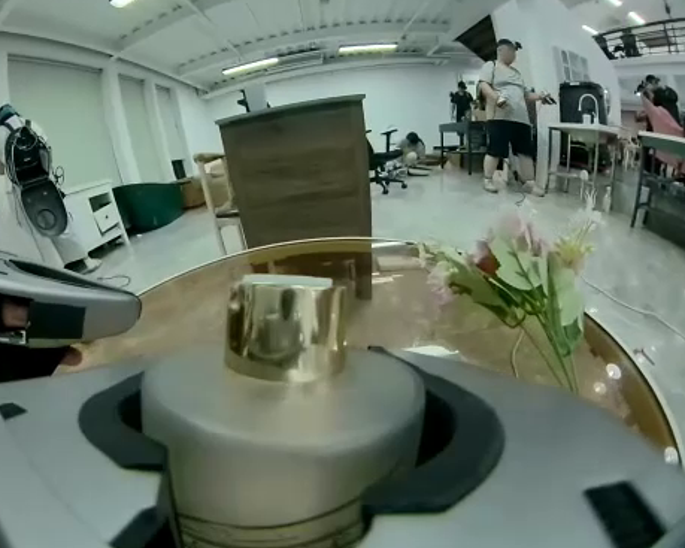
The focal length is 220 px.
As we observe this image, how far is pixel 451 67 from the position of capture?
3.837 metres

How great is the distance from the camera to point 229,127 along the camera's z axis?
0.547 meters

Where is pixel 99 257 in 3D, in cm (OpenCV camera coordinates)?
(-248.5, -6.6, 148.7)

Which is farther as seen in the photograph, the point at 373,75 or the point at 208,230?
the point at 373,75

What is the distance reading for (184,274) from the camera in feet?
1.034

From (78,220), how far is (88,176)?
1171mm

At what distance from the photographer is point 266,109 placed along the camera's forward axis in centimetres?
53.6

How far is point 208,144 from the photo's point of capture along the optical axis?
3.931 meters

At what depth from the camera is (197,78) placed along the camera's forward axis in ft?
9.554

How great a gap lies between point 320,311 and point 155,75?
16.619 feet

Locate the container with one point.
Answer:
(281, 418)

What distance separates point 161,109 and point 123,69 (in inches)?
46.45

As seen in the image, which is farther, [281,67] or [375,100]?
[375,100]

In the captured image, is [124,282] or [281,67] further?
[281,67]

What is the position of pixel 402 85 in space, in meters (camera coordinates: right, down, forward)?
(1.545, -4.006, 3.999)

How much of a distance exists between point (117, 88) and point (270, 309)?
4.148 m

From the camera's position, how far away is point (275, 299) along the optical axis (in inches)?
2.56

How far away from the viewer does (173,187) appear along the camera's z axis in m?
2.414
